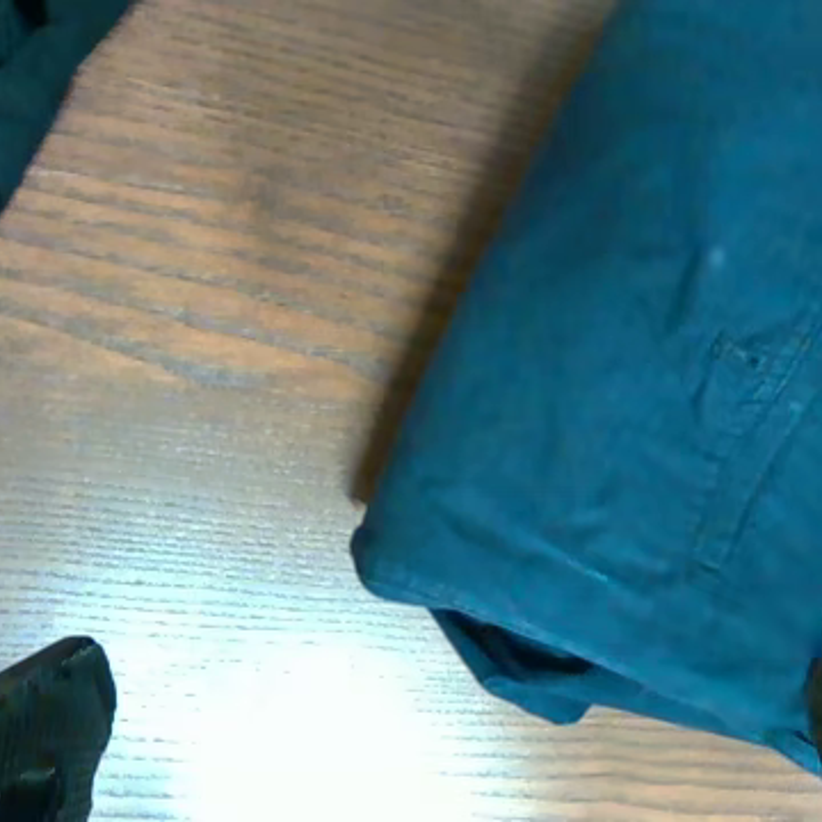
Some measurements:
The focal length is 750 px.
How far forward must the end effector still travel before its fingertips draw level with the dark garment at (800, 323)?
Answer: 19.7 cm
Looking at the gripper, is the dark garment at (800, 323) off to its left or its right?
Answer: right
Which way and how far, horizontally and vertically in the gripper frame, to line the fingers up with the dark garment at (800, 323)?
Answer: right 12.9 cm, then down 2.1 cm
